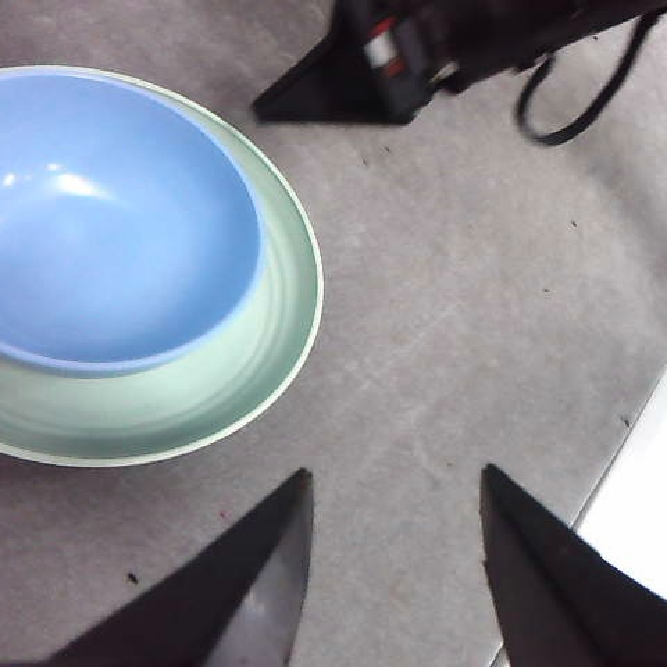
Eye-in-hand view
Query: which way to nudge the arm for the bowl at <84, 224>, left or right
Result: Left
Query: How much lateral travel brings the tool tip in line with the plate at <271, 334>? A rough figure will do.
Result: 63 mm to the left
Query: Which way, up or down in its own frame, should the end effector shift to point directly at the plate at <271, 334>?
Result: Down
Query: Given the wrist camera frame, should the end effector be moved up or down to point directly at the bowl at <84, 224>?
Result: Up
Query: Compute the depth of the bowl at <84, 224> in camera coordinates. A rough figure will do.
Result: 284 mm
